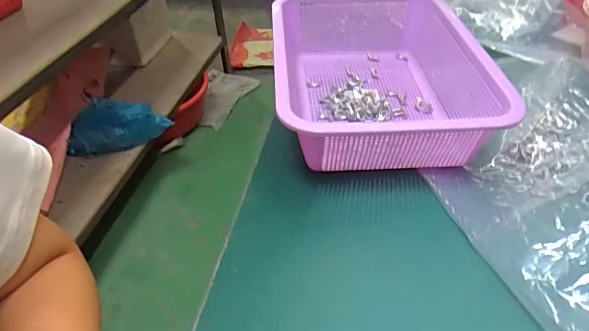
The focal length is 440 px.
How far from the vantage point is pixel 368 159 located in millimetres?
418

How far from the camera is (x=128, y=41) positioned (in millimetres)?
1506

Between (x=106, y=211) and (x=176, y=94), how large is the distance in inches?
18.91

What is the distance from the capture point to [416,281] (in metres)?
0.345

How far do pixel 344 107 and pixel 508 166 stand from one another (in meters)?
0.184

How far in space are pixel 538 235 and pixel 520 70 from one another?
1.047ft

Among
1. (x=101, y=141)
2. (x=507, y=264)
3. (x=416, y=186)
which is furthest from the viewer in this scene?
(x=101, y=141)

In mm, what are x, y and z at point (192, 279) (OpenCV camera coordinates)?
(-273, 305, 1169)

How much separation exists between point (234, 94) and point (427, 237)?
1.466 metres

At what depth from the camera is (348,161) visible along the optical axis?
417mm

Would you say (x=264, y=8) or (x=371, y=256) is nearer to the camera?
(x=371, y=256)

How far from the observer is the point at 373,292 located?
0.339m

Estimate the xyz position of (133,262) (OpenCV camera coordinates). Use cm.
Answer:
(-46.1, 27.6, 124.7)

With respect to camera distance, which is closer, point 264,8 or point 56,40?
point 56,40

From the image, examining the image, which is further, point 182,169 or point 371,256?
point 182,169

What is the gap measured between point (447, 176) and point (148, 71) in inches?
51.19

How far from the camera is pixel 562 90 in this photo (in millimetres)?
484

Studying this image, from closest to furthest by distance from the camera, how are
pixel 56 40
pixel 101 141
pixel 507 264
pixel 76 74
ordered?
pixel 507 264
pixel 56 40
pixel 101 141
pixel 76 74

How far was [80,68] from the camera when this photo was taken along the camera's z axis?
4.534ft

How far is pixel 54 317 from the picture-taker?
27.8 cm

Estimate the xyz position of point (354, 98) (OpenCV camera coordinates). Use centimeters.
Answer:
(7.2, -8.1, 52.5)

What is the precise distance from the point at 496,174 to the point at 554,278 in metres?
0.130

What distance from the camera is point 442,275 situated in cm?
34.9
